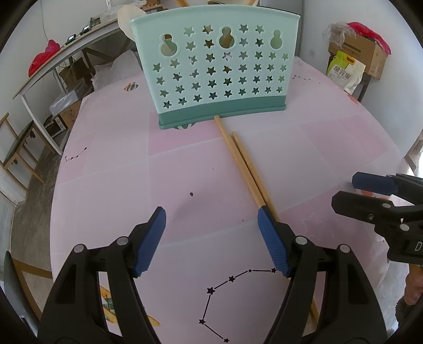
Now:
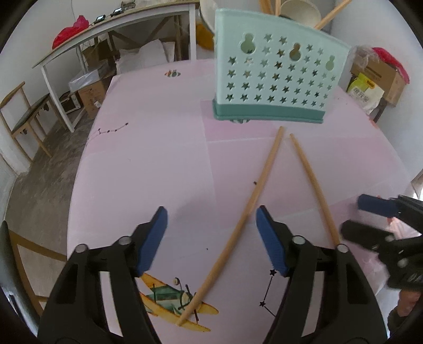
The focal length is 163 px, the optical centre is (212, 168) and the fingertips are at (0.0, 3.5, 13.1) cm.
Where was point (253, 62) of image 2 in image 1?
[179, 62]
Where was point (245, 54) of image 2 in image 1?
[168, 57]
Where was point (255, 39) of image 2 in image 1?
[175, 38]
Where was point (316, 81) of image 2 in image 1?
[263, 64]
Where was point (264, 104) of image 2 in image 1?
[207, 103]
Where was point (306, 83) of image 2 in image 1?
[251, 69]
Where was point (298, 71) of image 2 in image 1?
[237, 58]
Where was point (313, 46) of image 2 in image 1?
[247, 25]
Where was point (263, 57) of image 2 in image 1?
[189, 54]
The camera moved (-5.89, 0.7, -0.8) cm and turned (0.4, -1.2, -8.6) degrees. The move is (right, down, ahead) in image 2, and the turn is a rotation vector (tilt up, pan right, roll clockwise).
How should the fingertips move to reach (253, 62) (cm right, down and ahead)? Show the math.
Same point in image 1: (179, 62)
Lens distortion: too large to triangulate
Estimated depth ≈ 14.8 cm
Right of the camera ≈ 4.5 cm
Down from the camera ≈ -11.8 cm
Offset = (right, down, depth) - fingertips = (4.5, -11.8, 14.8) - (0.0, 3.5, 13.1) = (4.5, -15.3, 1.7) cm
Between the fingers? no
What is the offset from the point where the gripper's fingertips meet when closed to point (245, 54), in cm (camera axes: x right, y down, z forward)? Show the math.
Same point in image 1: (168, 57)
Lens distortion: too large to triangulate
Estimated depth ≈ 14.1 cm
Right of the camera ≈ 3.5 cm
Down from the camera ≈ -12.2 cm
Offset = (right, down, depth) - fingertips = (3.5, -12.2, 14.1) - (0.0, 3.5, 13.1) = (3.5, -15.7, 1.0) cm
Between the fingers? no
